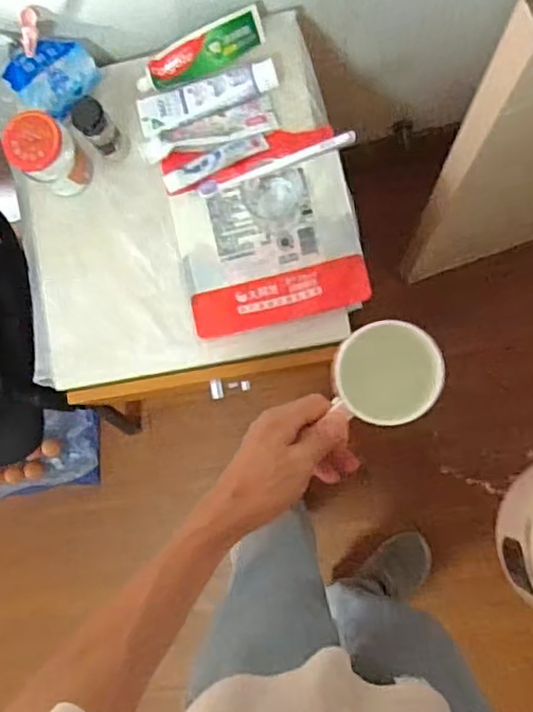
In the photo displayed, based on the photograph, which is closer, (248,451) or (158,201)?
(248,451)

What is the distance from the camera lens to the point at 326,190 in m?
0.815

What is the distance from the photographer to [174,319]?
0.822m

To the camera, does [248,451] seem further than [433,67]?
No

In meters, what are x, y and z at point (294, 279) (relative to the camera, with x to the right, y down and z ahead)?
(0.034, -0.097, 0.818)

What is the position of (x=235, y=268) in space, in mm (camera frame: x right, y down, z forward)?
(-41, -112, 823)

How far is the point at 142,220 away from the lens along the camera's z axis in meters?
0.833

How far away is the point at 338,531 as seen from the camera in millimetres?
1291

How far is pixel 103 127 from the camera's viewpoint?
78.1 centimetres

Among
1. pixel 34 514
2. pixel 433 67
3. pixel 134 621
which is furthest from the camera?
pixel 34 514

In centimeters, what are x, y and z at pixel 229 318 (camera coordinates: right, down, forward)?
(-4.9, -4.8, 81.9)

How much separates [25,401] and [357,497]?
2.243ft

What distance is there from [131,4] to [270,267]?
361 mm

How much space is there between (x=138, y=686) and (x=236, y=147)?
64.2 centimetres

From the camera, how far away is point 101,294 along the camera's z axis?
2.709ft

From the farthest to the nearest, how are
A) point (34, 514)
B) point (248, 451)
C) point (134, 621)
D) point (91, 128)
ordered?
point (34, 514) > point (91, 128) > point (248, 451) > point (134, 621)

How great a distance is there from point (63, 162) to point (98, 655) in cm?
59.4

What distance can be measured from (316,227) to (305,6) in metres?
0.290

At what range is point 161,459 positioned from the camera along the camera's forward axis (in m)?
1.396

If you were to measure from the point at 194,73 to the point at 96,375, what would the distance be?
0.413 meters

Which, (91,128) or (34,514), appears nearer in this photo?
(91,128)

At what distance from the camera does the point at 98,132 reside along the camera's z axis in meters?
0.779

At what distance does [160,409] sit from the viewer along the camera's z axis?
137.4 cm
